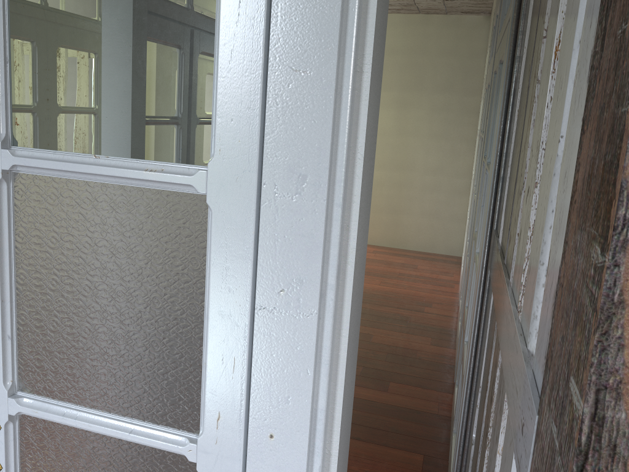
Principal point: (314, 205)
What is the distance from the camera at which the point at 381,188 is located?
7.17m

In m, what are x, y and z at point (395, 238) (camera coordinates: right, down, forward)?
(1.07, 0.43, 7.22)

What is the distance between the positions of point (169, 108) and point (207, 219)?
173 millimetres

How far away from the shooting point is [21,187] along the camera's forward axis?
893mm

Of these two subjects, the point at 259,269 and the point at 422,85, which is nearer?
the point at 259,269

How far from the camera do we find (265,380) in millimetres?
791

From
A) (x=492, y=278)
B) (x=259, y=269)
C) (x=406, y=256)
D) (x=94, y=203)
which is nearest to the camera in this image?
(x=259, y=269)

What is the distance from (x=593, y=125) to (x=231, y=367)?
587 millimetres

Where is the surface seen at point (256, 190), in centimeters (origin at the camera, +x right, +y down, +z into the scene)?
(-8, -2, 76)

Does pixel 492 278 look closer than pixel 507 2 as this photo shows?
Yes

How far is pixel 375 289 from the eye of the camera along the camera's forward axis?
5.44 m

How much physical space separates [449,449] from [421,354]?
1.22 metres

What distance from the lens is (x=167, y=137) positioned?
0.81 meters

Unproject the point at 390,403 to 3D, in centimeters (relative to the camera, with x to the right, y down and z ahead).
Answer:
(46, 120, 330)

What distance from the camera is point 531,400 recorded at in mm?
646

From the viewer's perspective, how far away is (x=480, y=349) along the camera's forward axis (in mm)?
1711

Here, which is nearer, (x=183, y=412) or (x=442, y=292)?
(x=183, y=412)

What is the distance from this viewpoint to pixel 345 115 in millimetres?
716

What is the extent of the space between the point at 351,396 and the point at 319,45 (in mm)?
542

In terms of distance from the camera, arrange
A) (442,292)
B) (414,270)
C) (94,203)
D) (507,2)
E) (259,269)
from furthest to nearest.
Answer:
(414,270), (442,292), (507,2), (94,203), (259,269)

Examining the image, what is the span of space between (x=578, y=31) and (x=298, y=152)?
388 millimetres

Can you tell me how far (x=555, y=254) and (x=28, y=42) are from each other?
0.82 meters

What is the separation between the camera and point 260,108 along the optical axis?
745 mm
